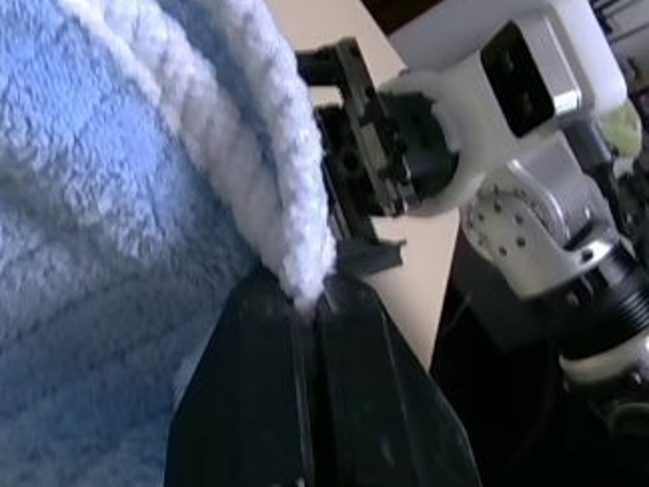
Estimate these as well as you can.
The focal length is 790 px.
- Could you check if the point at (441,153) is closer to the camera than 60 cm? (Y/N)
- Y
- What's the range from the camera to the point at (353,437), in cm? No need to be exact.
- 8 cm
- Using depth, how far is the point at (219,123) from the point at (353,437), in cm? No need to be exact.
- 5 cm
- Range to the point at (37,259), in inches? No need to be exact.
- 4 in
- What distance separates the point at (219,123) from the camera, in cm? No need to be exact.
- 11 cm
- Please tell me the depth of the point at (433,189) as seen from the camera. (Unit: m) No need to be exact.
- 0.35 m
